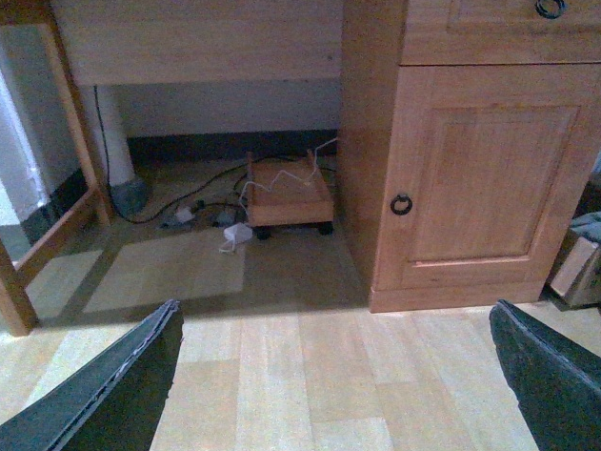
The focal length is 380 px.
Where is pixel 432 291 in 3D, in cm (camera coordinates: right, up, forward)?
(29.3, -14.6, 83.6)

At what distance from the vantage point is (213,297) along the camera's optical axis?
3.017ft

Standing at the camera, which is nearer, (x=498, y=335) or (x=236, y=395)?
(x=498, y=335)

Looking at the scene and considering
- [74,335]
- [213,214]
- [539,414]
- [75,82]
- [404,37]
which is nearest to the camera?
[539,414]

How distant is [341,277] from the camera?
97.2cm

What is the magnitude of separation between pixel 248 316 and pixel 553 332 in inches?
32.34

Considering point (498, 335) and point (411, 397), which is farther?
point (411, 397)

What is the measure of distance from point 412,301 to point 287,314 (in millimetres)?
285

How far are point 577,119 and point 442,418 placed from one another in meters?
0.584

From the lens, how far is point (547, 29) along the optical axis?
0.605 metres

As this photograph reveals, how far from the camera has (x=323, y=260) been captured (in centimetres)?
103.4

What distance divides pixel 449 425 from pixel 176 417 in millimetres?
466

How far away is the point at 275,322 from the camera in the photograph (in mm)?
845

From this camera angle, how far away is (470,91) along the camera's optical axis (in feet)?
2.098

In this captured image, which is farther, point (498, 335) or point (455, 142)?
point (455, 142)

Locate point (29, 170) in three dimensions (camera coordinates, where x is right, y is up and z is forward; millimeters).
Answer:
(-766, 156, 1066)

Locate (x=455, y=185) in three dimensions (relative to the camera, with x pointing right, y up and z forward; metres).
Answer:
(0.298, 0.077, 0.727)

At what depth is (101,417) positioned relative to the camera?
0.067 metres

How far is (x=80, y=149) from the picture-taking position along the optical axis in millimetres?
1134

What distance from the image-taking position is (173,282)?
3.197 ft

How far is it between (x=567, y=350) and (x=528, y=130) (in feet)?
2.397

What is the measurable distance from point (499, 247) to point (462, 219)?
119 millimetres

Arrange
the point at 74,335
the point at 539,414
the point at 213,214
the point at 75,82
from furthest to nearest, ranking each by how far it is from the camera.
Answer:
1. the point at 213,214
2. the point at 75,82
3. the point at 74,335
4. the point at 539,414
